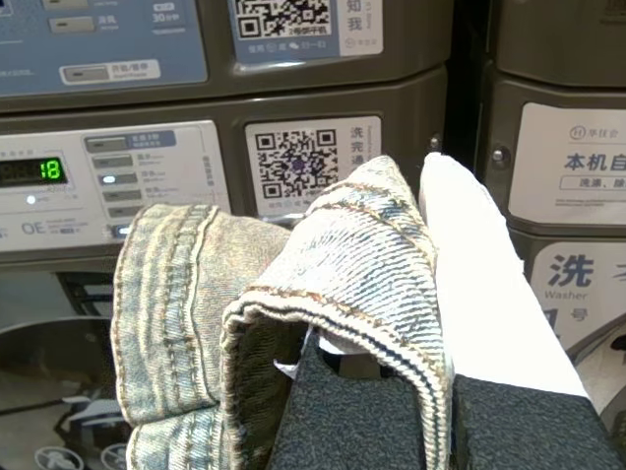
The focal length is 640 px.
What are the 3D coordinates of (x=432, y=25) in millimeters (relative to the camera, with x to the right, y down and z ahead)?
(82, -144, 428)

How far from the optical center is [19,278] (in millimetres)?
555

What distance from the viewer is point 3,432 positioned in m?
0.701

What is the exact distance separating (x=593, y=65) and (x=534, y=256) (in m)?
0.172

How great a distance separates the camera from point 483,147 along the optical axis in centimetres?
49.1

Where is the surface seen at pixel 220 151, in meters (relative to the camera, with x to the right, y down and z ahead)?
(-0.066, -0.062, 0.470)

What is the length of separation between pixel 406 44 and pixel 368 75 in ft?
0.107

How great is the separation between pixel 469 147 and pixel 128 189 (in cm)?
27.0

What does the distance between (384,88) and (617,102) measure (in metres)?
0.161

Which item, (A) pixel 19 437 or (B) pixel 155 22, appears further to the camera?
(A) pixel 19 437

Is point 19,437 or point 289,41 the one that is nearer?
point 289,41

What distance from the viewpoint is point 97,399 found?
67.4 centimetres

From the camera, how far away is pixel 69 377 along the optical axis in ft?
2.142

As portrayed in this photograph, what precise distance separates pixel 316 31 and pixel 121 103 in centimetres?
14.1

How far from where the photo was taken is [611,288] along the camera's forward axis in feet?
1.748

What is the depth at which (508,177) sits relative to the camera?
486mm

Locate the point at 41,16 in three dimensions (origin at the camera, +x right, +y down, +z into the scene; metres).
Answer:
(-0.166, -0.135, 0.398)

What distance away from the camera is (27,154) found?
46.3 cm

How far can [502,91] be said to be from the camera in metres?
0.450

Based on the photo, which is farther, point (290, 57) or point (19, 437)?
point (19, 437)

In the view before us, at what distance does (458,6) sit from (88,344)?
17.62 inches
